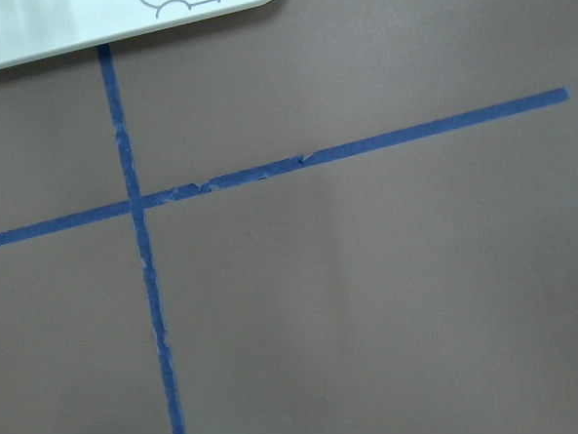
Q1. depth from camera for the spot at pixel x=525, y=38
Measure in cm.
A1. 32.2 cm

Q2. what depth is the spot at pixel x=535, y=349 at
Measure in cm.
A2. 30.5 cm

Q3. So how far is the spot at pixel x=322, y=336 from the spot at pixel x=535, y=349 (cm)?
A3. 14.6 cm

Q4. i need the depth for the spot at pixel x=105, y=85
Measure in cm.
A4. 35.4 cm

Q5. i need the depth for the spot at pixel x=64, y=177
Measure in cm.
A5. 35.2 cm

Q6. From where this photo was taken, how far away is the spot at pixel x=182, y=405 (cm)?
A6. 32.8 cm

